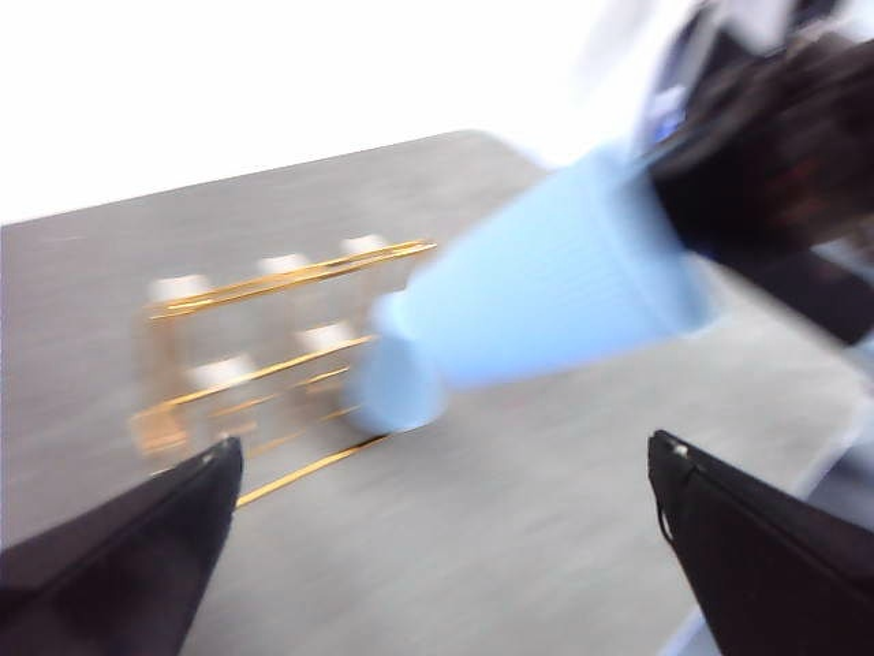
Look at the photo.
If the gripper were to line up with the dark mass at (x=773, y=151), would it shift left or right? Right
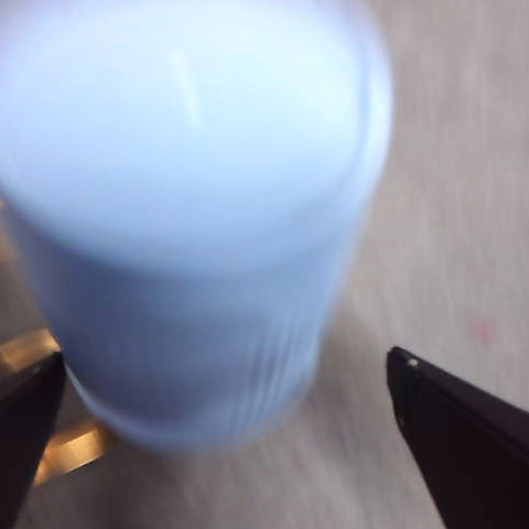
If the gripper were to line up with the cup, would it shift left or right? Left
